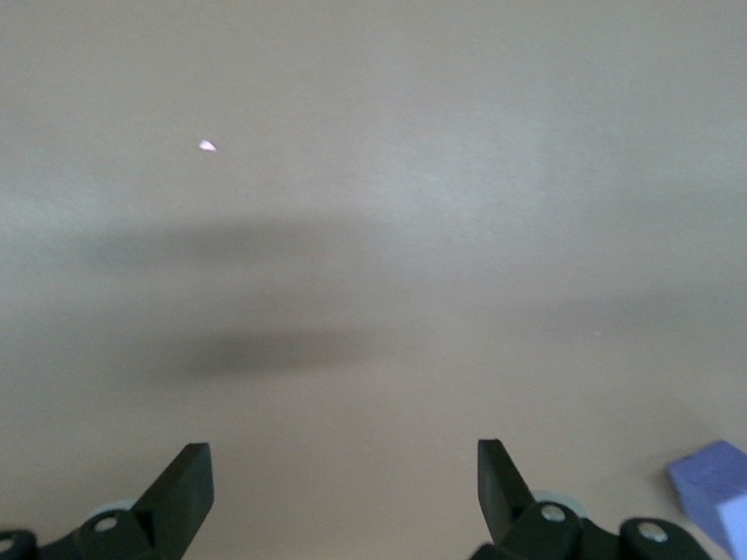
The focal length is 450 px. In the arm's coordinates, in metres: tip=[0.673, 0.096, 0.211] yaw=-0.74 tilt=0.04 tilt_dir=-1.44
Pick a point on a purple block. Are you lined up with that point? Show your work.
Purple block: at (709, 478)
Spot straight below the gripper: (351, 317)
Gap right in the picture ≈ 0.301 m
Gap up in the picture ≈ -0.143 m
Picture right, in the arm's axes = (cos(yaw), sin(yaw)) = (cos(-0.74), sin(-0.74)) = (0.738, -0.674)
Picture up, in the arm's axes = (-sin(yaw), cos(yaw)) = (0.674, 0.738)
Move = gap right · picture right + gap up · picture up = 0.301 · (0.738, -0.674) + (-0.143) · (0.674, 0.738) = (0.126, -0.308) m
Goal = tip + move = (0.673, 0.096) + (0.126, -0.308) = (0.799, -0.212) m
Distance to move = √(0.126² + (-0.308)²) = 0.333 m
Lined up (within 0.02 m)? 0.333 ≥ 0.02, so no
